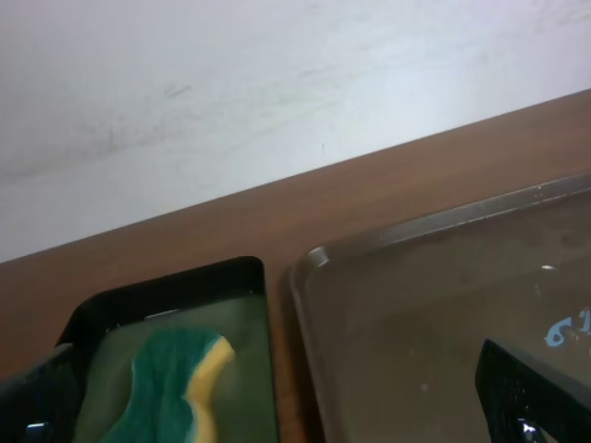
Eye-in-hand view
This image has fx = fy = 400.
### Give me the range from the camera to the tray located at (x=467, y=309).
Roughly 318 millimeters.

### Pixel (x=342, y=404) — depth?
Roughly 271 millimeters.

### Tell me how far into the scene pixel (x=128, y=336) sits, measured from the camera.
Roughly 379 millimeters.

